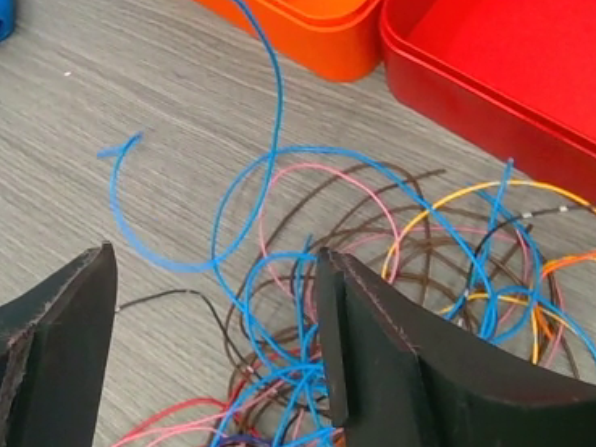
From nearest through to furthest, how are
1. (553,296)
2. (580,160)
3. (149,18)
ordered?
(580,160) < (553,296) < (149,18)

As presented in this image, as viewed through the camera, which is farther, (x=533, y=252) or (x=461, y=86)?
(x=533, y=252)

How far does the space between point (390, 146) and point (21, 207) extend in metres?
0.21

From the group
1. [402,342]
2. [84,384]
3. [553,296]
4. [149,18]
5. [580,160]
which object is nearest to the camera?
[402,342]

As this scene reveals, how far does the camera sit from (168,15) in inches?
14.86

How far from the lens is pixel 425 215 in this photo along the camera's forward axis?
0.32 m

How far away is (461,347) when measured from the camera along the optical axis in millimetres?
92

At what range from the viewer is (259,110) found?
349 mm

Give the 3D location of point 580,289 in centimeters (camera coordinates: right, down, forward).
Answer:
(12.4, 2.9, 29.5)

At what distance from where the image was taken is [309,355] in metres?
0.30

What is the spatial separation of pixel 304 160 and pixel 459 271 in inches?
3.77

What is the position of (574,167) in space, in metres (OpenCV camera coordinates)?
(0.114, -0.024, 0.275)

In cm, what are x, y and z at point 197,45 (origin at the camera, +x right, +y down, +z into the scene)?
(-6.0, -10.6, 36.8)

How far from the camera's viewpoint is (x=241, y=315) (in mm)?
319

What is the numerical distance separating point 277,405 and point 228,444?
0.094 ft

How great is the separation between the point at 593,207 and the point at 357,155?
109mm

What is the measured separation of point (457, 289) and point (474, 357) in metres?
0.22

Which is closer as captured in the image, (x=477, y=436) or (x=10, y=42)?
(x=477, y=436)

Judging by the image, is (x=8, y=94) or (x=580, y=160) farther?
(x=8, y=94)

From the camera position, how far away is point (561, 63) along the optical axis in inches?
12.68

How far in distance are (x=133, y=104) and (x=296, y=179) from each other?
0.11 metres

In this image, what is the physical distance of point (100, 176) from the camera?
357mm

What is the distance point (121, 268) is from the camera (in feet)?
1.11
